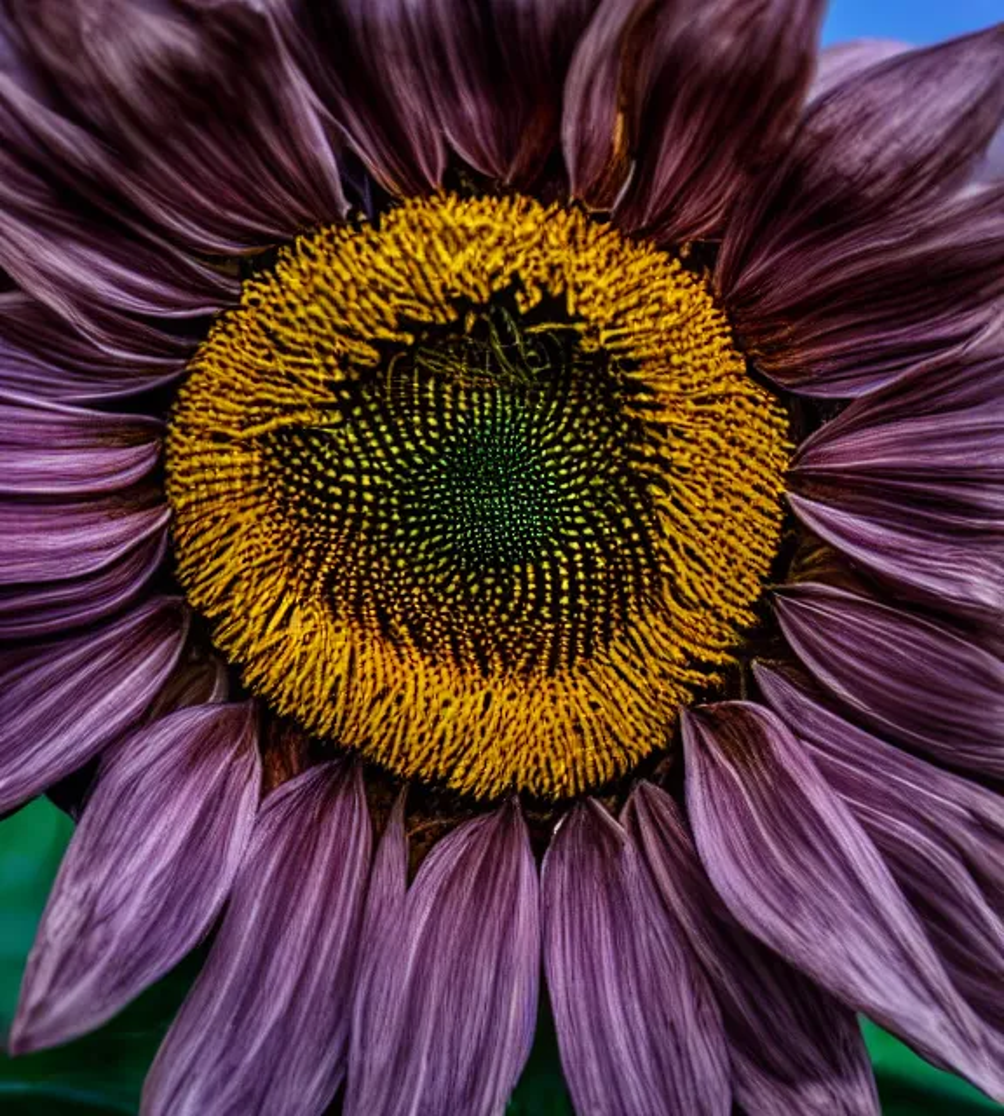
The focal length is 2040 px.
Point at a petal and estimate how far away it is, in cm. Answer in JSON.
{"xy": [140, 872], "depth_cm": 36.5}
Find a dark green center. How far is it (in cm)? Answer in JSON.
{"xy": [476, 496], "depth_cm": 38.0}
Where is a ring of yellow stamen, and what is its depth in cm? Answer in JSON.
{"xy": [476, 494], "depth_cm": 38.0}
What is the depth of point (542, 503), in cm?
38.0
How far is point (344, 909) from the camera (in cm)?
38.2
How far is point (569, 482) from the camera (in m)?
0.378
